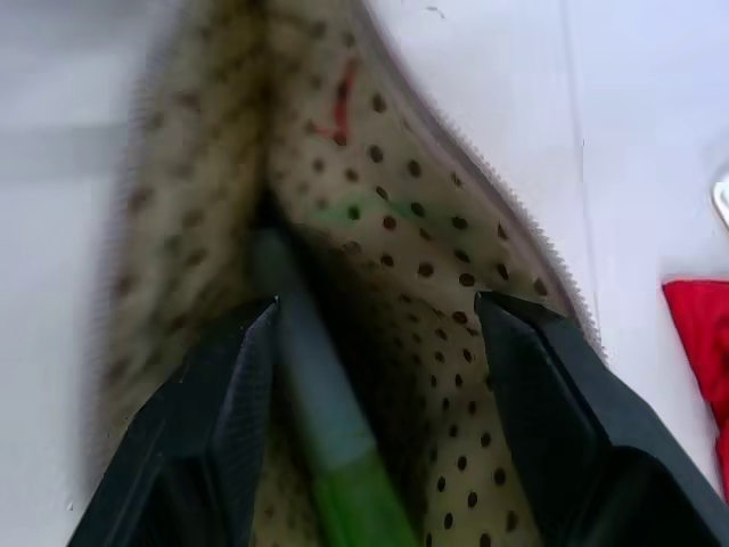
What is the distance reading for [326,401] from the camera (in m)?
0.135

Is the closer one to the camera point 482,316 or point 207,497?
point 207,497

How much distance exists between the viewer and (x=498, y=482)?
0.102 metres

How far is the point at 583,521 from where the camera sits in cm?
6.4

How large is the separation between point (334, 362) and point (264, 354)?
0.188 feet

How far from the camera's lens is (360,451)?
0.132 metres

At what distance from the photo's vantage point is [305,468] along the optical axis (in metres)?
0.133

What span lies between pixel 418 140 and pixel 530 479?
6.6cm

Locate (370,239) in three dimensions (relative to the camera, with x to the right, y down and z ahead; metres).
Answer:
(0.003, -0.009, 0.118)

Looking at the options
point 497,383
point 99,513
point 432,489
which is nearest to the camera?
point 99,513

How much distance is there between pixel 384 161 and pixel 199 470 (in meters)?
0.071

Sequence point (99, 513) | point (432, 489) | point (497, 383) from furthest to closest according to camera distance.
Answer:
point (432, 489)
point (497, 383)
point (99, 513)

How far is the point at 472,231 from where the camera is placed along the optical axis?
0.097 metres

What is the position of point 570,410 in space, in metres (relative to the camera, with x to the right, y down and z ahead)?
(0.030, 0.020, 0.064)

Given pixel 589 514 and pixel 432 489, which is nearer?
pixel 589 514

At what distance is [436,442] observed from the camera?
0.129 meters

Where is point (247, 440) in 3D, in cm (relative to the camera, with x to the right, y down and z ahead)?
(-1.8, 2.8, 7.4)

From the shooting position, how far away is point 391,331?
141 millimetres

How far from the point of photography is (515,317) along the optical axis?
8.1cm

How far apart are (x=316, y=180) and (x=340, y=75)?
0.029 meters

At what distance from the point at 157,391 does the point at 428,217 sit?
0.065 meters

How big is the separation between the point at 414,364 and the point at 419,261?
1.65 inches
